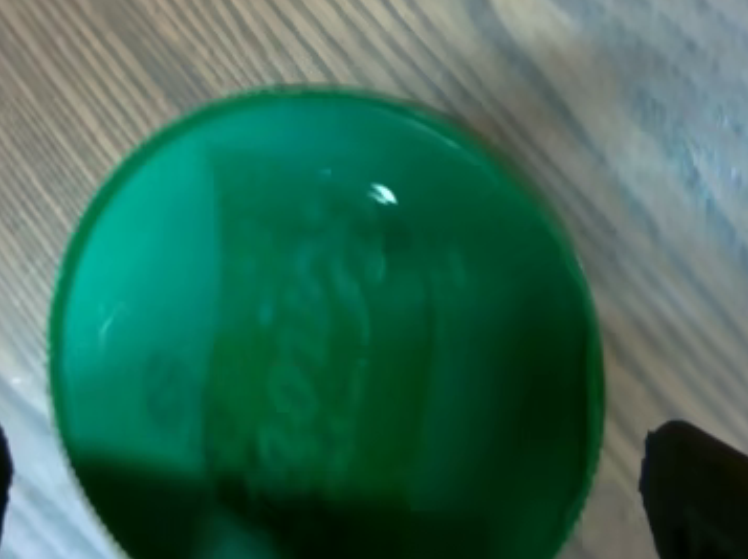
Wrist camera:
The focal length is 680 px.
lateral and vertical fingertip move to the green cap = 1 mm left; 25 mm up.
